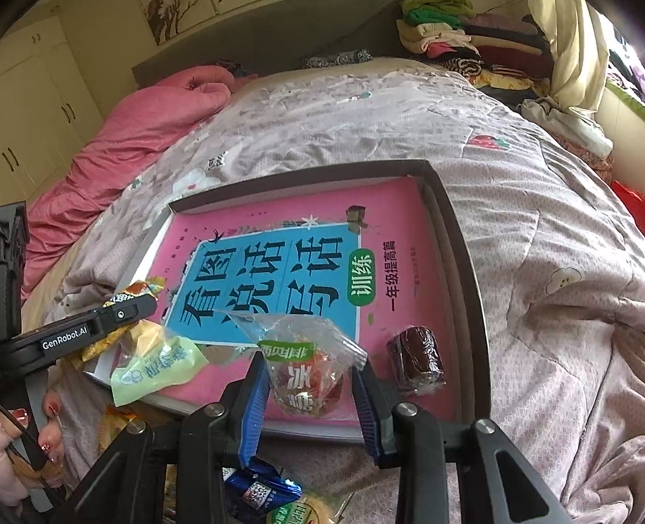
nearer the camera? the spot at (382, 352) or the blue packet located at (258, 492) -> the blue packet located at (258, 492)
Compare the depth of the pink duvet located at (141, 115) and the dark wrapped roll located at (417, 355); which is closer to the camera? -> the dark wrapped roll
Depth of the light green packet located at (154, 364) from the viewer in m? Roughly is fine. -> 0.15 m
